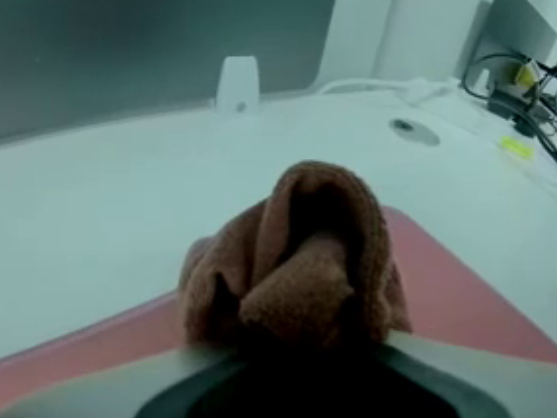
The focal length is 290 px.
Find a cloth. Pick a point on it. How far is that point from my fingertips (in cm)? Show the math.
Where the fingertips would meet: at (336, 323), depth ≈ 11.0 cm
Cloth: at (297, 255), depth ≈ 9.5 cm
Forward = object depth − fingertip depth = 9.5 − 11.0 = -1.5 cm
Right of the fingertips ≈ -1.4 cm
Down from the fingertips ≈ -3.1 cm
Total distance = √(forward² + right² + down²) = √((-1.5)² + (-1.4)² + (-3.1)²) = 3.7 cm
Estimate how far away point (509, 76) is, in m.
0.766
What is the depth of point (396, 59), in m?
0.712
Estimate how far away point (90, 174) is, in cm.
17.4
